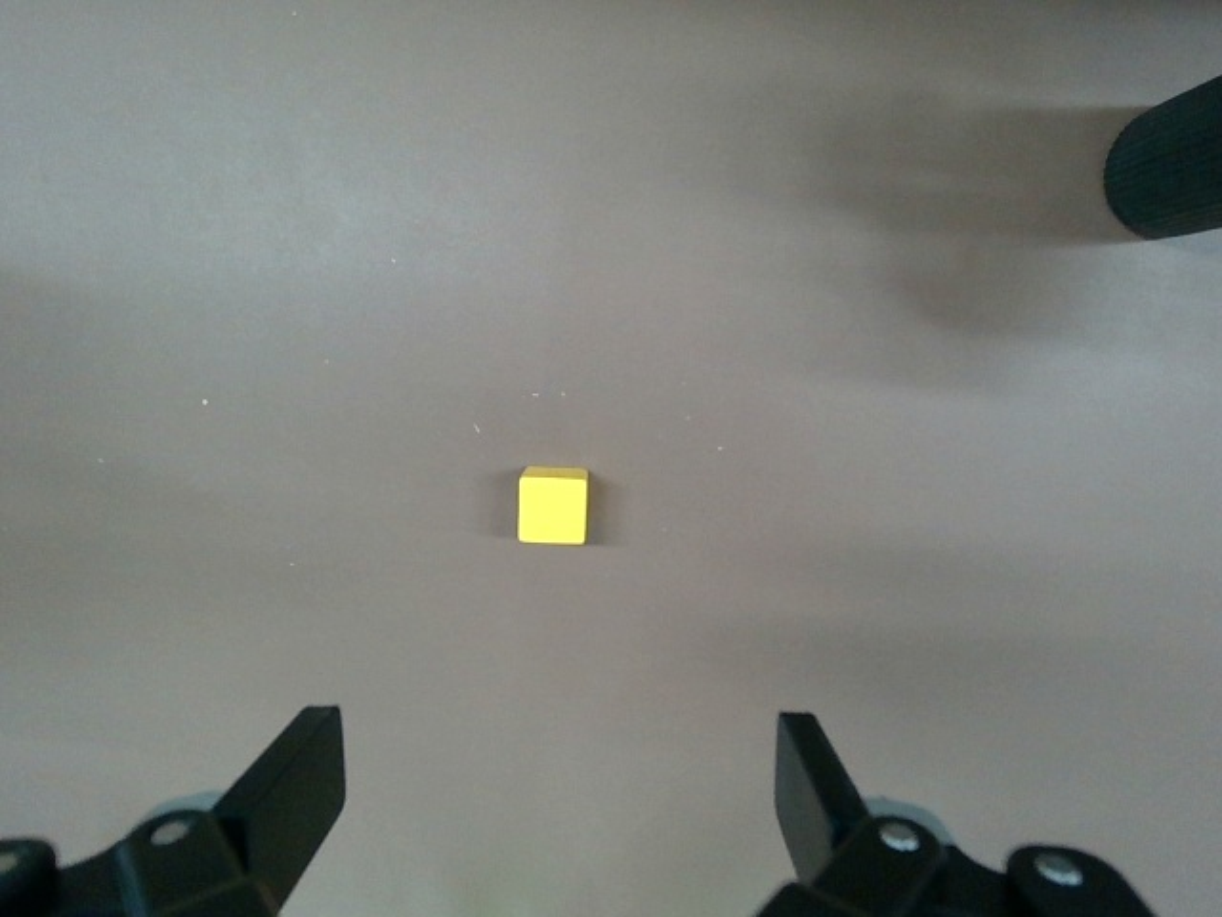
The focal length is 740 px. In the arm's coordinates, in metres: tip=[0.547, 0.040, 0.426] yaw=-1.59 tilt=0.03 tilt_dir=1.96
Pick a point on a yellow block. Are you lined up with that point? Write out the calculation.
Yellow block: pixel (554, 495)
Where the gripper would land: (613, 466)
Offset right in the image: about -0.042 m
Offset up in the image: about -0.015 m
Image right, in the arm's axes = (cos(yaw), sin(yaw)) = (cos(-1.59), sin(-1.59)) = (-0.019, -1.000)
Image up, in the arm's axes = (-sin(yaw), cos(yaw)) = (1.000, -0.019)
Move = offset right * image right + offset up * image up = -0.042 * (-0.019, -1.000) + (-0.015) * (1.000, -0.019) = (-0.014, 0.042) m
Goal = tip + move = (0.547, 0.040) + (-0.014, 0.042) = (0.533, 0.082) m
Length of the move = sqrt((-0.014)^2 + 0.042^2) = 0.044 m
Lined up (within 0.02 m)? 0.044 >= 0.02, so no
